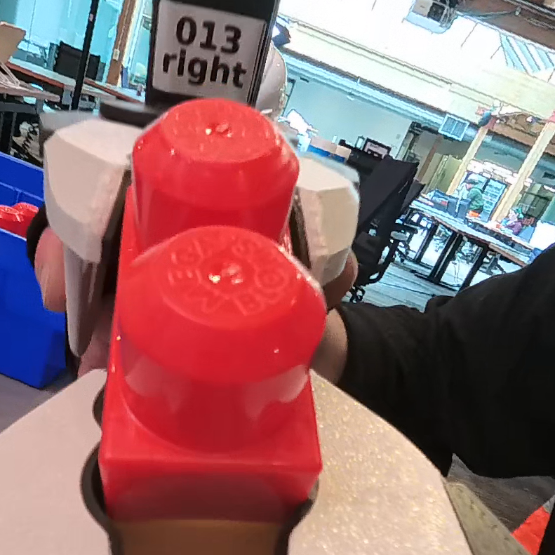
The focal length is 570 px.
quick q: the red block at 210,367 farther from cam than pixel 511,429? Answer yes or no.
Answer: no
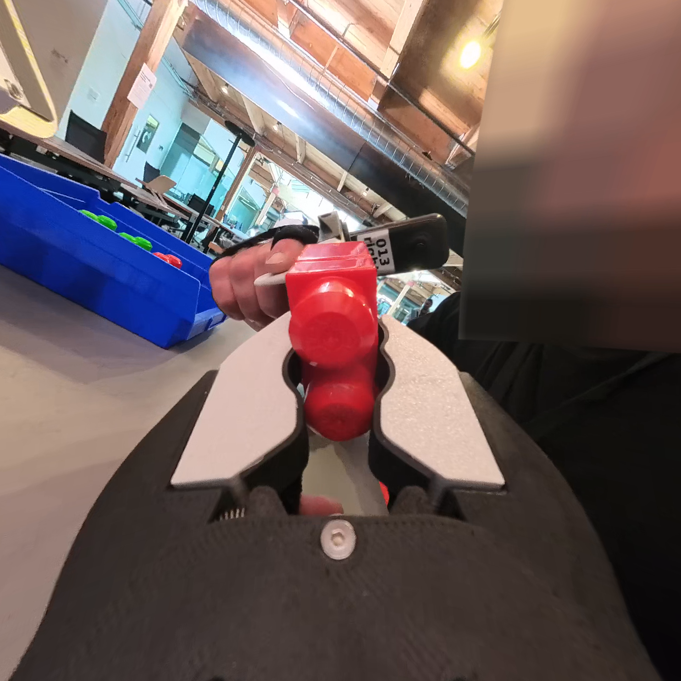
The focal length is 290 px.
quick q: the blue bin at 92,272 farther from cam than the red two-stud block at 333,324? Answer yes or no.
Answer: yes
